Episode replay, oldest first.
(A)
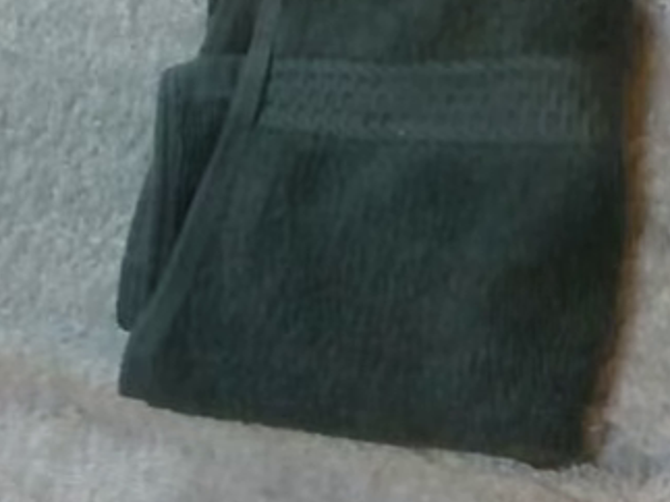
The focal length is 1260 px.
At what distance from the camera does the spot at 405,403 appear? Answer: About 35.3 centimetres
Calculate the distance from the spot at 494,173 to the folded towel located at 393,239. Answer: About 3.5 centimetres
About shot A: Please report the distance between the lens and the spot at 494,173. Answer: About 36.0 centimetres
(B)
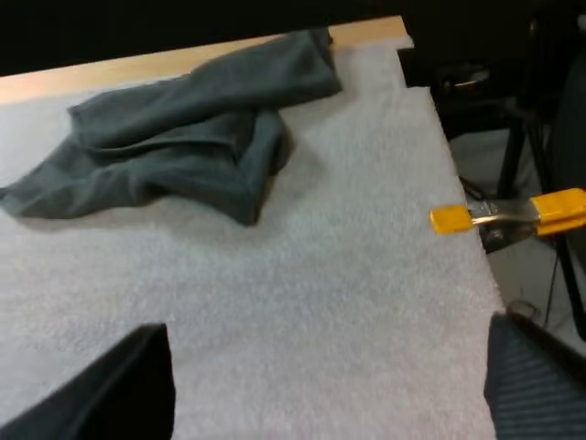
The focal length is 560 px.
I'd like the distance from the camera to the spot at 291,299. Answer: About 47.7 centimetres
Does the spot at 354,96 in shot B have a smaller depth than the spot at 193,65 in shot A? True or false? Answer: False
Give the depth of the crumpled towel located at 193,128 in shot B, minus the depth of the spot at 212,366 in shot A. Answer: 18.4 centimetres
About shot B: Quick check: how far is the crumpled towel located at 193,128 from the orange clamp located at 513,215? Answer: About 31.5 centimetres
